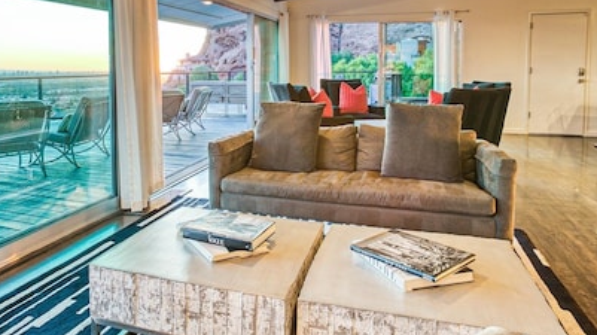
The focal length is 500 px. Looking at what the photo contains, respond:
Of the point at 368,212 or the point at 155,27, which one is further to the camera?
the point at 155,27

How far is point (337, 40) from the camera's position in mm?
8879

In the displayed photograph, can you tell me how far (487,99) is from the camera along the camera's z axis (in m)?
4.57

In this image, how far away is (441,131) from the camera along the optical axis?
3.14 meters

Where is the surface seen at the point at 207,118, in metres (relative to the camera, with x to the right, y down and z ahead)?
(-1.81, -0.97, 9.73)

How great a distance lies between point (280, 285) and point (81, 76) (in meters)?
2.44

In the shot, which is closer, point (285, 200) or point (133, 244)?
point (133, 244)

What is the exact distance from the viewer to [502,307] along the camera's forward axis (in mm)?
1602

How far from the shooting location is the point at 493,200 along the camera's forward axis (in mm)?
2852

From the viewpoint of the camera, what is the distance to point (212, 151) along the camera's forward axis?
3201 millimetres

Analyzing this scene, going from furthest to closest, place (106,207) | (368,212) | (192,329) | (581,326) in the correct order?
1. (106,207)
2. (368,212)
3. (581,326)
4. (192,329)

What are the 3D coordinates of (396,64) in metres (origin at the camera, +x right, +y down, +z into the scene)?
(1.69, -1.80, 8.87)

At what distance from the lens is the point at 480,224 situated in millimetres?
2890

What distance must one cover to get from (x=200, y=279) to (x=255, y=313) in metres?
0.23

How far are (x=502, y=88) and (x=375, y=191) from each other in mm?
2284

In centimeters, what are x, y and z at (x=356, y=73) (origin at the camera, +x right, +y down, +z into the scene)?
(101, -168, 897)

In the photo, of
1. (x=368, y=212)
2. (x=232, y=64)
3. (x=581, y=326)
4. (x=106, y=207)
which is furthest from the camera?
(x=232, y=64)

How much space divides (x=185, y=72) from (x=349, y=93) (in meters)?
3.47

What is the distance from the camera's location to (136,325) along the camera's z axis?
5.75ft

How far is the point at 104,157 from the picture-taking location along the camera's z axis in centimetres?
368

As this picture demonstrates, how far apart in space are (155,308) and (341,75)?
7.65 meters

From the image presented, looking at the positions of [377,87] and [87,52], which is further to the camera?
[377,87]

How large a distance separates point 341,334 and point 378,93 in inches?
302
